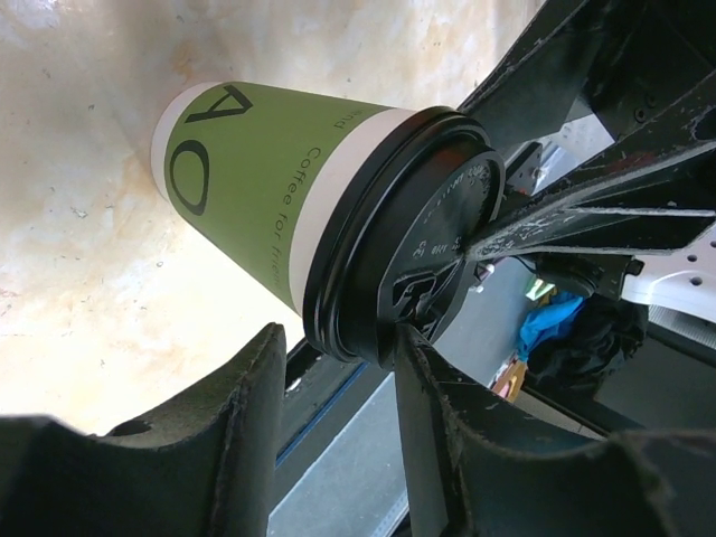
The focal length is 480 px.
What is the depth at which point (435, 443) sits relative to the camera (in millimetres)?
74

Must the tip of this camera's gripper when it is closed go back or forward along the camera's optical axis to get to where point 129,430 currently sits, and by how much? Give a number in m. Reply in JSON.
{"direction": "back", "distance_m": 0.080}

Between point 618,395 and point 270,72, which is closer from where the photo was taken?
point 270,72

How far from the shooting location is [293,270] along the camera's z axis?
0.458 feet

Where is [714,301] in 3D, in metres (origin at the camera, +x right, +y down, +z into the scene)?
(0.277, 0.026, 0.385)

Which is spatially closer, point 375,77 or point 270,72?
point 270,72

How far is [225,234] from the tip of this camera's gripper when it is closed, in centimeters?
5.2

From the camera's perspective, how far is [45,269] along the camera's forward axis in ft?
0.588

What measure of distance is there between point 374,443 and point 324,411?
6.12 inches

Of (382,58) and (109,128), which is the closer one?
(109,128)

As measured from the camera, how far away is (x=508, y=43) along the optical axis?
15.84 inches

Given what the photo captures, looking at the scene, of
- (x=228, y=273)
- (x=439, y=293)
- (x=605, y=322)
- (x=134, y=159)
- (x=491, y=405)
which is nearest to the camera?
(x=491, y=405)

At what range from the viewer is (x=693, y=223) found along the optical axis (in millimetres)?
169

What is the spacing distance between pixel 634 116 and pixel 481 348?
1.920ft

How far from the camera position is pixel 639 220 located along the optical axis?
0.582 feet

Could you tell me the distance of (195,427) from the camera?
0.223 ft

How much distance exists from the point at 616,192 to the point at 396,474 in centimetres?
59.5

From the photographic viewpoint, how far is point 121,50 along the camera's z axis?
168 mm

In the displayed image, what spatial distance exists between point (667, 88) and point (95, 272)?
0.228 meters

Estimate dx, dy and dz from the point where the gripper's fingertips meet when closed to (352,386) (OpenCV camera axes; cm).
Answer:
(0.1, 8.7, 28.7)

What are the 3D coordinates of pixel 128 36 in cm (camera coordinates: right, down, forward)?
(-8.2, -8.3, 16.8)

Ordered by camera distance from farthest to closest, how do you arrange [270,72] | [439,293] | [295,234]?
[270,72]
[439,293]
[295,234]

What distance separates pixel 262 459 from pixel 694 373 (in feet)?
16.213

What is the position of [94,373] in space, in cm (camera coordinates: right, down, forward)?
(-12.2, 4.9, 21.8)

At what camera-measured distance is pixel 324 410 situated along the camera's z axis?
0.415 metres

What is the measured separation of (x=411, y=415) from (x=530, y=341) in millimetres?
859

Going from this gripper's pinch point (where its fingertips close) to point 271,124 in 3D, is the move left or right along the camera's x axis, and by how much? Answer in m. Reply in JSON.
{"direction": "left", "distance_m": 0.022}
